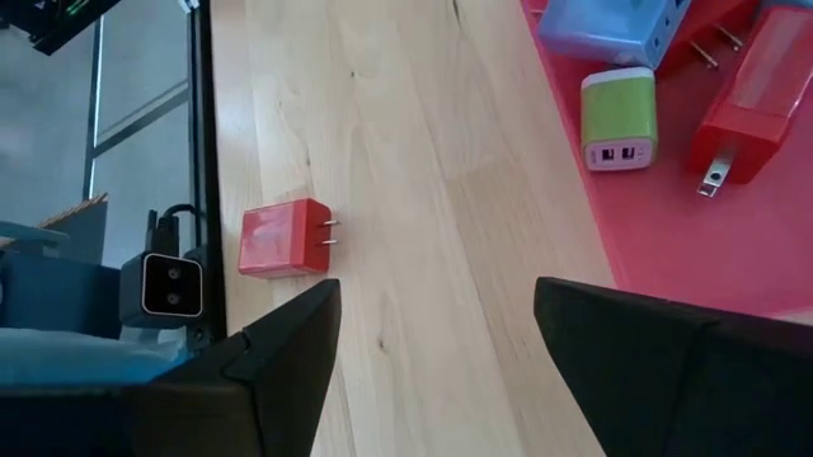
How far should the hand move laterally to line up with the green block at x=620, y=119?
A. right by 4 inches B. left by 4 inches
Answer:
A
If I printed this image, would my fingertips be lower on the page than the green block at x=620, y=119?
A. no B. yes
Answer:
B
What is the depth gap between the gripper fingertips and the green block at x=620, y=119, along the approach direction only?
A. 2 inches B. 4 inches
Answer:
B
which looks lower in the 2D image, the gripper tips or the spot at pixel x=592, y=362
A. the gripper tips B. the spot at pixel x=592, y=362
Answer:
B
